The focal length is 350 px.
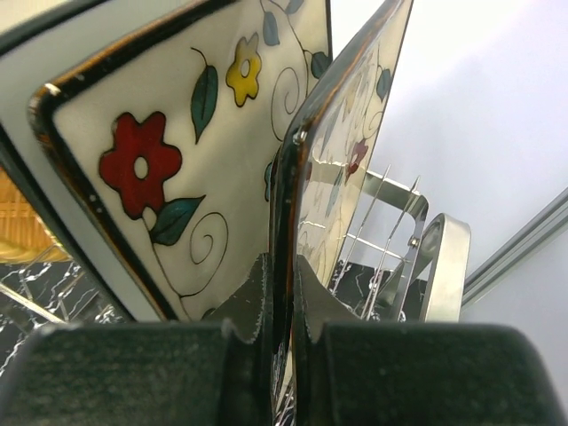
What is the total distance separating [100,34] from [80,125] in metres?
0.035

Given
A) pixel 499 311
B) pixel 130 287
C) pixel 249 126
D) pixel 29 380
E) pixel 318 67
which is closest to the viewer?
pixel 29 380

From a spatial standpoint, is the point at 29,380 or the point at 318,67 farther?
the point at 318,67

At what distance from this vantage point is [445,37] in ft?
1.227

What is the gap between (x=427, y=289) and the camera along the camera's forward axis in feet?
0.710

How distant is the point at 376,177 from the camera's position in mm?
333

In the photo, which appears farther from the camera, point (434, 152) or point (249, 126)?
point (434, 152)

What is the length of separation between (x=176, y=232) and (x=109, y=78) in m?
0.067

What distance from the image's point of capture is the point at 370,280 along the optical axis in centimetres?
70.3

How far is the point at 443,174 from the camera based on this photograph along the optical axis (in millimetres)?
508

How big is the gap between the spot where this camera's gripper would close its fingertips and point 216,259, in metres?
0.051

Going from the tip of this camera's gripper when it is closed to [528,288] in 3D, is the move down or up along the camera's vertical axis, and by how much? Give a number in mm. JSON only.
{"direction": "down", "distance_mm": 92}

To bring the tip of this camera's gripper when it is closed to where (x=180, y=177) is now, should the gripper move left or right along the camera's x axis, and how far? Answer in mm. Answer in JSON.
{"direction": "left", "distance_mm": 43}

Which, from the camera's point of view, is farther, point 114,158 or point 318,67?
point 318,67

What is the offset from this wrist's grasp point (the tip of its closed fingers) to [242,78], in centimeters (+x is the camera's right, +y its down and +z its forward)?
(-2.0, -8.7, 2.1)

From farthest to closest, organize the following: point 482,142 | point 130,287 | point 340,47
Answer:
point 482,142, point 340,47, point 130,287

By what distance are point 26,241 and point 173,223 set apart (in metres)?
0.137

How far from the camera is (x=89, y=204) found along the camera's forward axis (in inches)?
3.98

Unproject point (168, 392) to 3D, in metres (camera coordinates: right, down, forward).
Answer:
(-0.011, 0.016, 0.032)

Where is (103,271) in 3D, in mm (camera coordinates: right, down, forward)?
(-74, 22, 139)

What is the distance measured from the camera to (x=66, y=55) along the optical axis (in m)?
0.098

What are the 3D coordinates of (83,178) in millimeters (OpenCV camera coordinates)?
(-58, -11, 98)

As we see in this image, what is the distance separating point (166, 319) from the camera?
0.474 feet

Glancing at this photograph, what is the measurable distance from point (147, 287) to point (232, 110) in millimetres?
91

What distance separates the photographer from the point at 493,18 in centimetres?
35.2

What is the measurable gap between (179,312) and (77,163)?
83 mm

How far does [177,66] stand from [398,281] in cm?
26.6
